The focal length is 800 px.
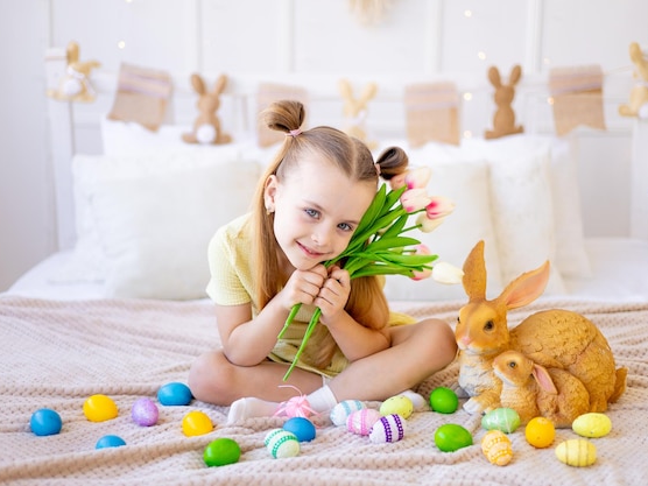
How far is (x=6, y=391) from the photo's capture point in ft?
4.52

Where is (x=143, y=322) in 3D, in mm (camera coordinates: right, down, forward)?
(-413, 182, 1854)

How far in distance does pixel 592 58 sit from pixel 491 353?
1.91 m

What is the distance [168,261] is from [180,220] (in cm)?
11

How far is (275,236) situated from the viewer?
134 cm

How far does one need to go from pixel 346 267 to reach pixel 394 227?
0.10 meters

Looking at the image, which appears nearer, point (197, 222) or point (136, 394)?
point (136, 394)

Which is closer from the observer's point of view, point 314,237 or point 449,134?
point 314,237

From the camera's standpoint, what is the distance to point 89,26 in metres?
2.91

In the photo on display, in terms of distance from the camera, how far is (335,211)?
3.94 feet

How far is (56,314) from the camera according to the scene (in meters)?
1.82

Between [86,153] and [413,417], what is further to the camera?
[86,153]

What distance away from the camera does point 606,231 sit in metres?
3.02

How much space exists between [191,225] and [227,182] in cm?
17

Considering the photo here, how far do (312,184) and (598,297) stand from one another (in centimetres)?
112

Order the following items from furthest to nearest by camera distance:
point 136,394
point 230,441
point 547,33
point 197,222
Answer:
1. point 547,33
2. point 197,222
3. point 136,394
4. point 230,441

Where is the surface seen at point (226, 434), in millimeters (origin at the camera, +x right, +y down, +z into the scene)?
(-144, 283, 1191)

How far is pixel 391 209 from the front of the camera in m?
1.31

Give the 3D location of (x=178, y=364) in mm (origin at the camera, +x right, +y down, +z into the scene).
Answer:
(-280, 234, 1556)

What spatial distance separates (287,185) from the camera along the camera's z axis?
4.16ft

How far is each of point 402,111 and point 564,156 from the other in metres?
0.74

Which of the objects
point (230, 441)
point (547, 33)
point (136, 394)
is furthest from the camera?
point (547, 33)

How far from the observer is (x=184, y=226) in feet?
6.79
